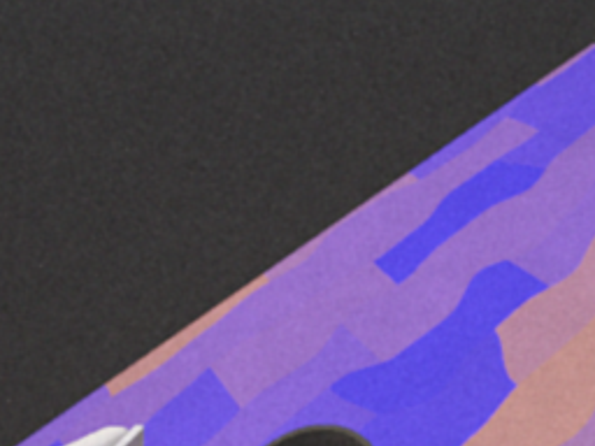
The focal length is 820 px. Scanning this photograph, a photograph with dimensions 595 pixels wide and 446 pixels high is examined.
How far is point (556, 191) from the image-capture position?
0.562 meters

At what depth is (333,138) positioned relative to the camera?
2.018 metres

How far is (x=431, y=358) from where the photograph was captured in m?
0.501

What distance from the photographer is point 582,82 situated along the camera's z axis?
639 millimetres

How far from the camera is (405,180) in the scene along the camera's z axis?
0.628m

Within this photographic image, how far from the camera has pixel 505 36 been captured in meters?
2.093

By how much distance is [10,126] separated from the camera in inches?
101.81

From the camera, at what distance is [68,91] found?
2636 mm

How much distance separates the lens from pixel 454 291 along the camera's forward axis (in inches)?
20.94
